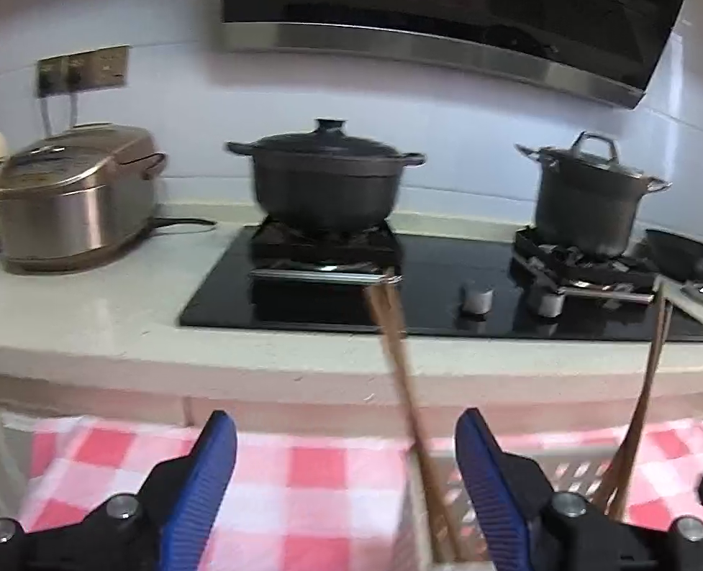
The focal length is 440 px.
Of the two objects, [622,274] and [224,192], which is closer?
[622,274]

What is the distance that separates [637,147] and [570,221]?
53.8cm

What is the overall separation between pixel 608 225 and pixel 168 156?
871 millimetres

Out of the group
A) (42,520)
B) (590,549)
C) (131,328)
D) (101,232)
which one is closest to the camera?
(590,549)

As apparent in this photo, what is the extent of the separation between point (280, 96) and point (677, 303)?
89.1 centimetres

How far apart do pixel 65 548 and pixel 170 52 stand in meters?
0.988

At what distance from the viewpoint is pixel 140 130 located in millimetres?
715

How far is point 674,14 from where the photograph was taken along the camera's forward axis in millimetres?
608

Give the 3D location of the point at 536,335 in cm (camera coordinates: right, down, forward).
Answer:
(21.9, 5.7, 49.3)

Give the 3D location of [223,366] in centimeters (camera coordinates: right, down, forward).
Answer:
(-11.8, 7.4, 39.4)

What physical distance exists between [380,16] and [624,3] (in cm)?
49.6

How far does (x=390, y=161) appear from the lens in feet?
1.931

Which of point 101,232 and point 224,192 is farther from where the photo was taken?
point 224,192

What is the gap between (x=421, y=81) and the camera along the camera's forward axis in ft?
2.851

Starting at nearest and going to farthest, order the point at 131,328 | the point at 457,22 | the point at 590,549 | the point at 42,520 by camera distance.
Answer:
1. the point at 590,549
2. the point at 42,520
3. the point at 131,328
4. the point at 457,22

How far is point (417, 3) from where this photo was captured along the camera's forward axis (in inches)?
26.97

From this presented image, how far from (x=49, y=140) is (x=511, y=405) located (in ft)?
2.539

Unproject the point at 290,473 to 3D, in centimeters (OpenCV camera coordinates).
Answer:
(-5.8, 17.8, 39.2)

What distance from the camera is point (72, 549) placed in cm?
6.1

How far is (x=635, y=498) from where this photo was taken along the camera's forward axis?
1.173 ft

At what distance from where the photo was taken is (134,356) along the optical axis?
1.280 ft

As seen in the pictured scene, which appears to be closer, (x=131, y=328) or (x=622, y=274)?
(x=131, y=328)

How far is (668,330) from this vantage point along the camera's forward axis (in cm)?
54.4
